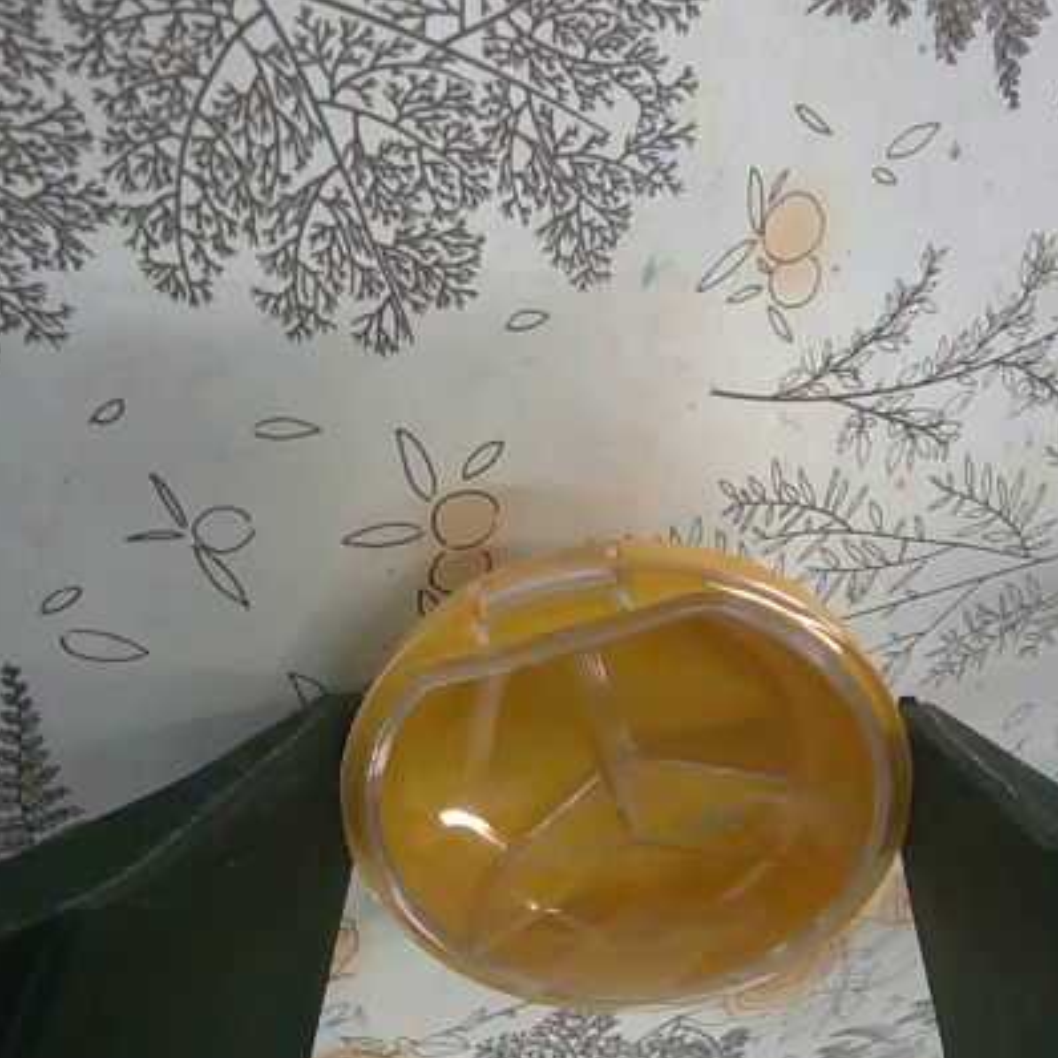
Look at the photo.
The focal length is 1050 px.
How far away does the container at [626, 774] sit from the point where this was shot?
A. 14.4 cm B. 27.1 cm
A. 14.4 cm
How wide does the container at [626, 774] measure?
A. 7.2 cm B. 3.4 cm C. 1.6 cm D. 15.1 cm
A. 7.2 cm
